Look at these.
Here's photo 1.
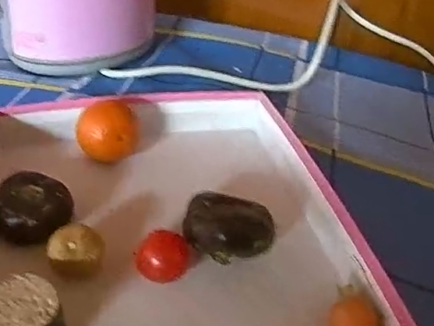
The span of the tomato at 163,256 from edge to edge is one inch.
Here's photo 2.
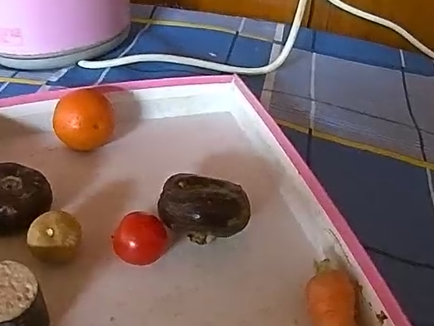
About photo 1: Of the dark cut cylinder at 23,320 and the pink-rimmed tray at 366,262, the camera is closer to the dark cut cylinder.
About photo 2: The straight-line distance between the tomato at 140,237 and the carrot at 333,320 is four inches.
